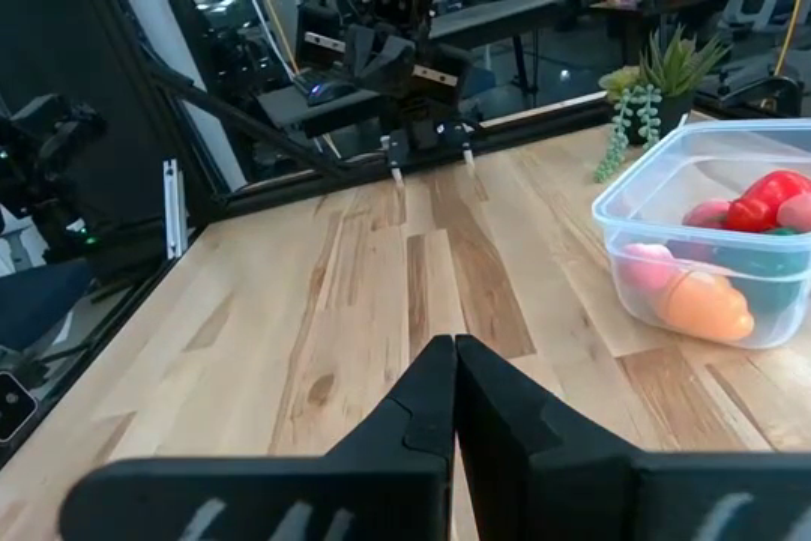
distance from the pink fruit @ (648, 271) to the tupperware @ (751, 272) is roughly 5.4 centimetres
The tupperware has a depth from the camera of 24.6 centimetres.
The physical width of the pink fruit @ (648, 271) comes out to 3.3 centimetres.
